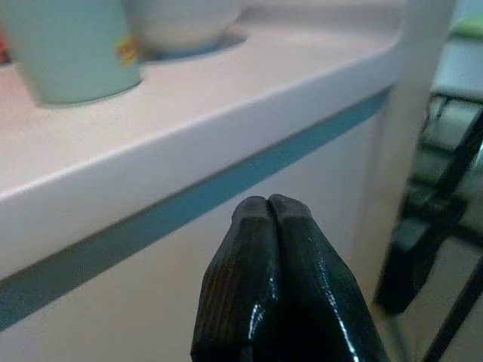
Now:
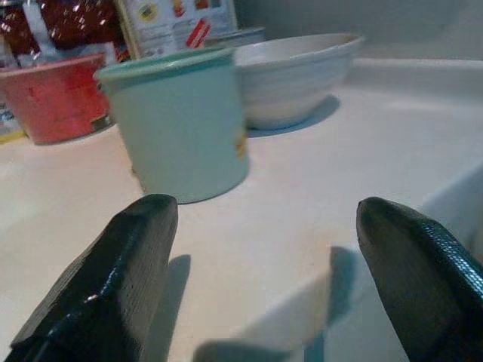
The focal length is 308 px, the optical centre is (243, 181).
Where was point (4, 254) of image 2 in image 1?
out of view
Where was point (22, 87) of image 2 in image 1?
out of view
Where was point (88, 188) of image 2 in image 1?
[2, 103]
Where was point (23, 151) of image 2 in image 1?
out of view
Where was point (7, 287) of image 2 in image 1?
out of view
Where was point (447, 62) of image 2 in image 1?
out of view
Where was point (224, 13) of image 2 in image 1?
out of view
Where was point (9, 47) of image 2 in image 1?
out of view
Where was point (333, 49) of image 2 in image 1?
out of view
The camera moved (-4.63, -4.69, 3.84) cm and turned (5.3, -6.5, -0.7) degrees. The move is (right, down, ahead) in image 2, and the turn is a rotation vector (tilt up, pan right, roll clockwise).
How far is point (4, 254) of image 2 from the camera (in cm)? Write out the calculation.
Same point in image 1: out of view, so can't triangulate
Depth by eye ≈ 17.3 cm
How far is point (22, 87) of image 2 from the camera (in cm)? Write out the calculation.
Same point in image 1: out of view, so can't triangulate
Depth by eye ≈ 32.6 cm
